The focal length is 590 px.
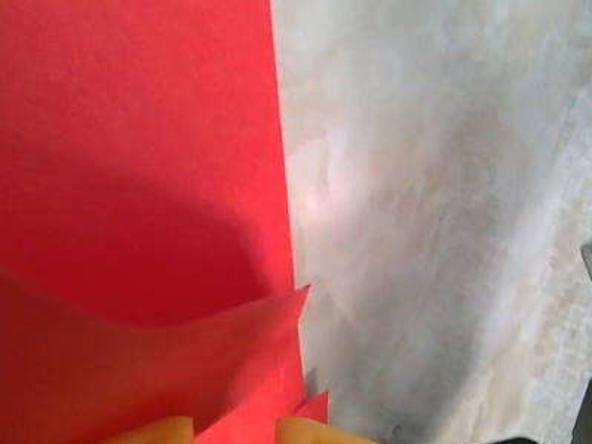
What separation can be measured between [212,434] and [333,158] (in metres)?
0.055

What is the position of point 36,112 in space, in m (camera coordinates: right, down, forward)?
(-0.029, -0.013, 0.064)

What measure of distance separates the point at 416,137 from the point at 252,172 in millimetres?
55

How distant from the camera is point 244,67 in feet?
0.289

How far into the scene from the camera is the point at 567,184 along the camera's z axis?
252mm

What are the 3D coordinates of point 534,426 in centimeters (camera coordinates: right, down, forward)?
(12.1, 10.4, 31.0)

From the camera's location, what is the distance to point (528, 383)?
0.911ft

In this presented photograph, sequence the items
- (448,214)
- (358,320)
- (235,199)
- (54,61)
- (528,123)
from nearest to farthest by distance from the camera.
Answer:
(54,61), (235,199), (358,320), (448,214), (528,123)

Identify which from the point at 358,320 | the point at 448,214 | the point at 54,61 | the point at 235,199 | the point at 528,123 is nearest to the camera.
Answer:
the point at 54,61

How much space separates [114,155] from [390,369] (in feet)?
0.346

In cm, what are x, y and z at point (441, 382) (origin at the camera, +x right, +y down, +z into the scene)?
(4.5, 5.0, 18.7)

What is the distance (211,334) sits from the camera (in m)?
0.094

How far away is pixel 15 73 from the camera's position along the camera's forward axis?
0.060 meters

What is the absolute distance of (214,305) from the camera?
94 mm

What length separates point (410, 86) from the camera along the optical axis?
0.131 meters

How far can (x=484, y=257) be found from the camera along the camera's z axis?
0.632 ft

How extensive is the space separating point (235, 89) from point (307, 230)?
0.034m

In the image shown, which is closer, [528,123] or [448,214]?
[448,214]

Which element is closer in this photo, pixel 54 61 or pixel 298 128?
pixel 54 61

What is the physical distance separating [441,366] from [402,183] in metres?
0.073

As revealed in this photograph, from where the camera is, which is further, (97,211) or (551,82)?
(551,82)

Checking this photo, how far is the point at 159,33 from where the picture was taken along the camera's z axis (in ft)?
0.243

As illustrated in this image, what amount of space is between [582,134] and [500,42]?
0.108m
